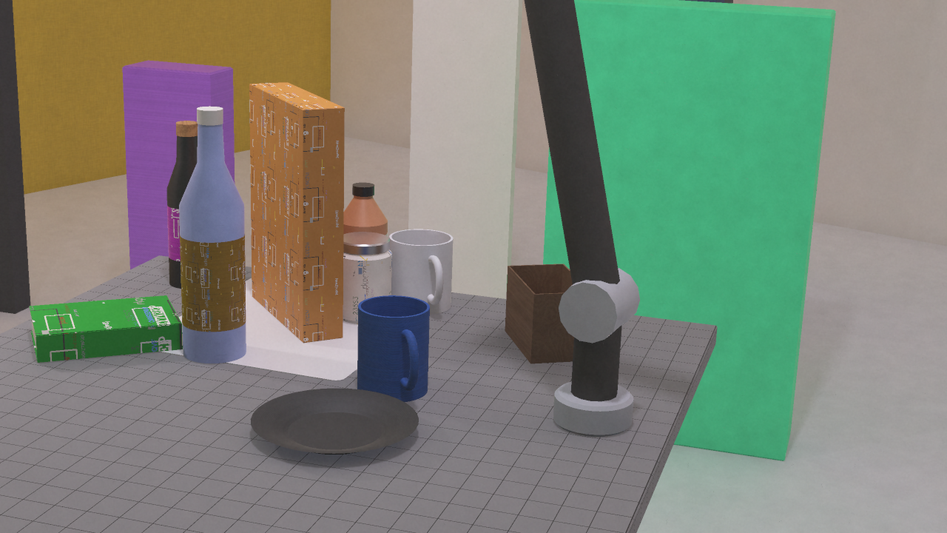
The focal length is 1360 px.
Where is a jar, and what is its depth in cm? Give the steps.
Position in the image: (365, 270)
Endpoints: (343, 277), (391, 277)
Size in the image = 391 - 343 = 48 px
Actual size ≈ 6.2 cm
Depth = focal length · actual size / size in the image = 1360 · 6.2 / 48 = 175.7 cm
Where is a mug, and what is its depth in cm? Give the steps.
Position in the image: (393, 346)
Endpoints: (357, 347), (428, 349)
Size in the image = √((428 - 357)² + (349 - 347)²) = 71 px
Actual size ≈ 8.0 cm
Depth = focal length · actual size / size in the image = 1360 · 8.0 / 71 = 153.2 cm
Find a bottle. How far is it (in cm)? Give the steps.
Position in the image: (212, 252)
Endpoints: (210, 106), (214, 362)
Size in the image = √((214 - 210)² + (362 - 106)²) = 256 px
Actual size ≈ 30.5 cm
Depth = focal length · actual size / size in the image = 1360 · 30.5 / 256 = 162.0 cm
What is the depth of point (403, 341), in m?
1.51
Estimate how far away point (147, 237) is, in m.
3.20
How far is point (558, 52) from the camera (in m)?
1.38
